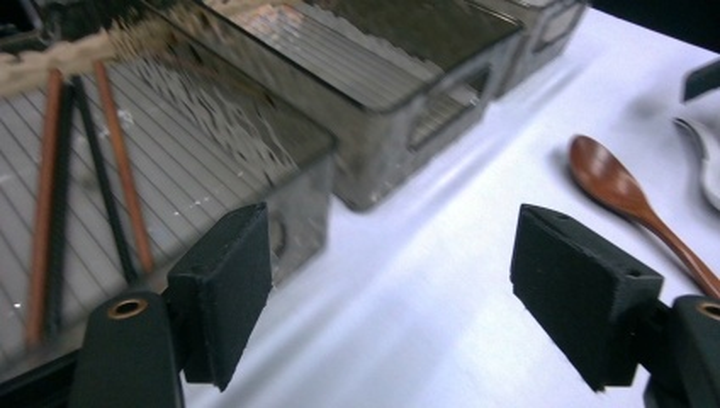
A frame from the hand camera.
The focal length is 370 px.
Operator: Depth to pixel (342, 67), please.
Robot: Pixel (342, 67) is at a depth of 324 mm.
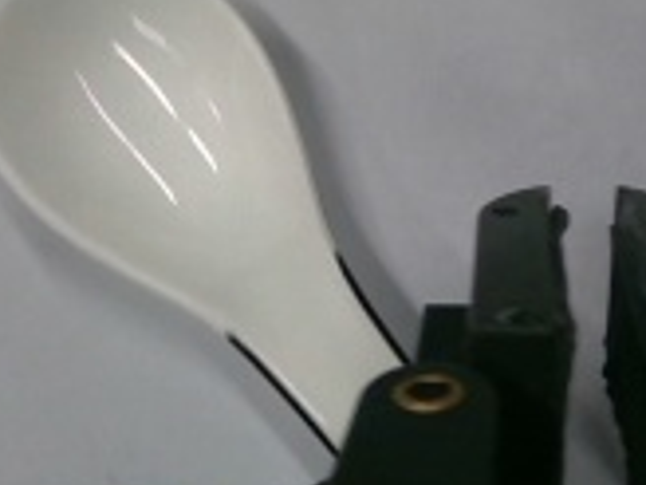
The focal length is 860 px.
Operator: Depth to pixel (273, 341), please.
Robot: Pixel (273, 341) is at a depth of 121 mm.
